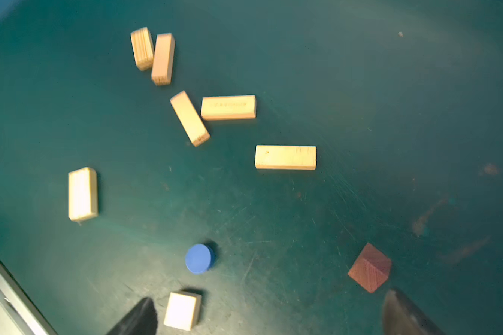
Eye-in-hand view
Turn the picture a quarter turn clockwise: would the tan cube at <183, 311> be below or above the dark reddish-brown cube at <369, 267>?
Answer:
above
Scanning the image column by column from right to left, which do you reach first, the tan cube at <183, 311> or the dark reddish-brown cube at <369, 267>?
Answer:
the dark reddish-brown cube
